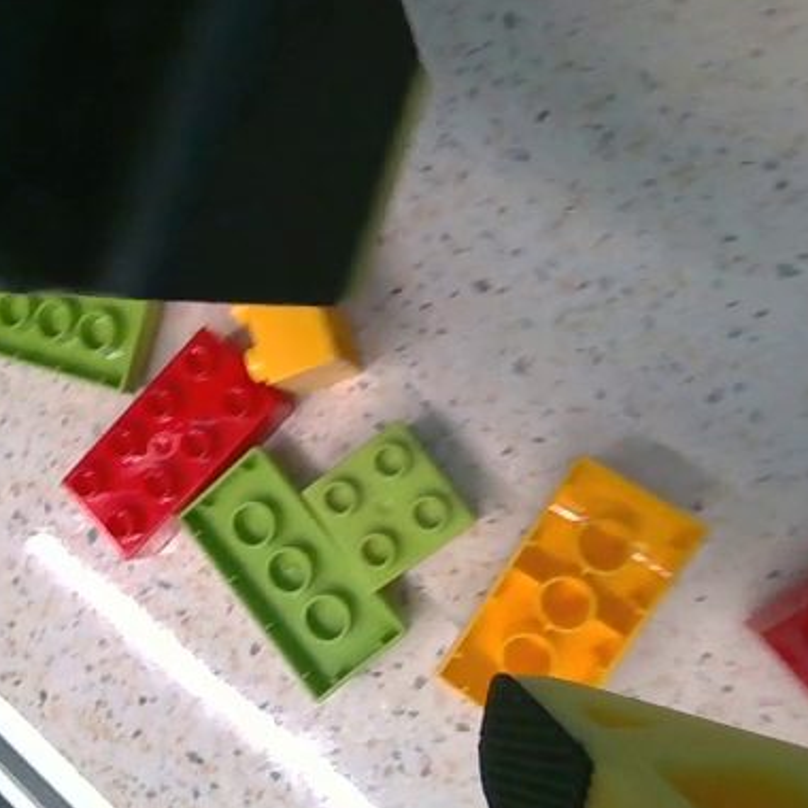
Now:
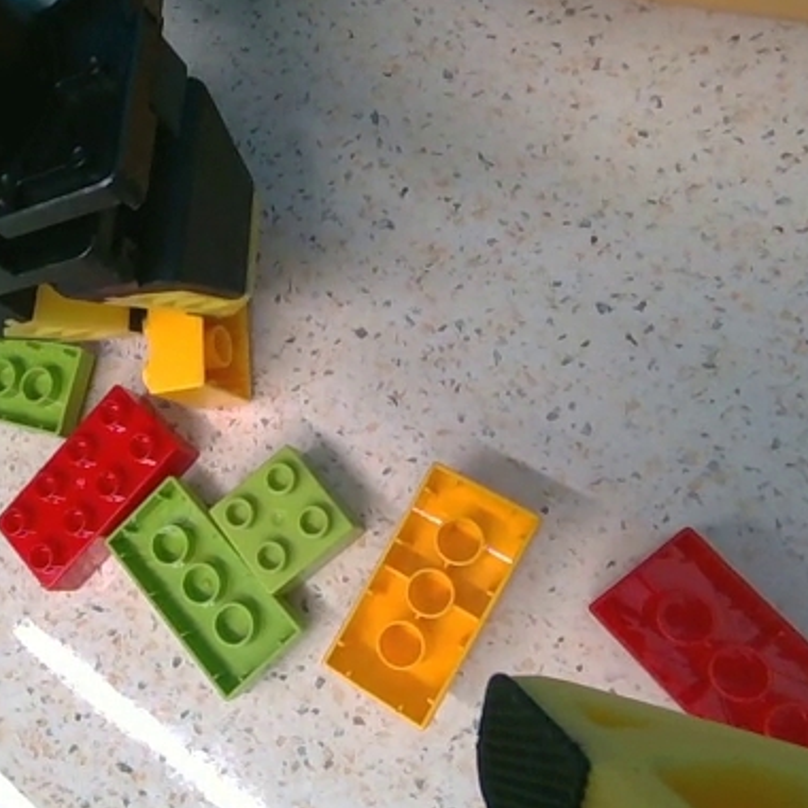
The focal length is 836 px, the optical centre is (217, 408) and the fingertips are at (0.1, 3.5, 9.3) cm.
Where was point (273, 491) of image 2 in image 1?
[382, 476]
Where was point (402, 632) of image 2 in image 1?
[531, 646]
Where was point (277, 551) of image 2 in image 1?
[384, 545]
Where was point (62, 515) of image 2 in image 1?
[143, 477]
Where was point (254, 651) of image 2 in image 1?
[348, 650]
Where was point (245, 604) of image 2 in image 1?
[340, 597]
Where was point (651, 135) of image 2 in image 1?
out of view
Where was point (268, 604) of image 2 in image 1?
[368, 600]
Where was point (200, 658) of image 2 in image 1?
[285, 650]
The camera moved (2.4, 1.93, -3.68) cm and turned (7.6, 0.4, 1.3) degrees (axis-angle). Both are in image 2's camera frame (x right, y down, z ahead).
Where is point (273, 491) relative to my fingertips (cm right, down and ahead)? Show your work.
Match in image 1: (382, 476)
Lens distortion: small
Without the rotation = (382, 476) rotated by (-7.6, -0.4, -1.3) degrees = (382, 586)
Parallax in x = 382 - 273 = 109 px
Pixels from centre = 382 - 217 = 165 px
Depth = (focal length · move right - pixels from centre · move ahead) / parallax = (836 · 2.4 - 165 · (-3.68)) / 109 = (2006.4 - (-607.2)) / 109 = 2613.6 / 109 = 24.0 cm
Right of the camera = (x - centre x) · depth / focal length = (273 - 217) · 24.0 / 836 = 1.6 cm
Down from the camera = (y - centre y) · depth / focal length = (491 - 408) · 24.0 / 836 = 2.4 cm
From the fingertips = (right, down, depth) - fingertips = (1.6, 2.4, 24.0) - (0.1, 3.5, 9.3) = (1.5, -1.1, 14.7) cm
Is that point where the fingertips would close? no
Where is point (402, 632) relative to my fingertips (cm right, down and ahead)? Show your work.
Match in image 1: (531, 646)
Lens distortion: small
Without the rotation = (531, 646) rotated by (-7.6, -0.4, -1.3) degrees = (546, 763)
Parallax in x = 546 - 402 = 144 px
Pixels from centre = 546 - 217 = 329 px
Depth = (focal length · move right - pixels from centre · move ahead) / parallax = (836 · 2.4 - 329 · (-3.68)) / 144 = (2006.4 - (-1210.72)) / 144 = 3217.12 / 144 = 22.3 cm
Right of the camera = (x - centre x) · depth / focal length = (402 - 217) · 22.3 / 836 = 4.9 cm
Down from the camera = (y - centre y) · depth / focal length = (632 - 408) · 22.3 / 836 = 6.0 cm
From the fingertips = (right, down, depth) - fingertips = (4.9, 6.0, 22.3) - (0.1, 3.5, 9.3) = (4.8, 2.5, 13.0) cm
Is that point where the fingertips would close? no
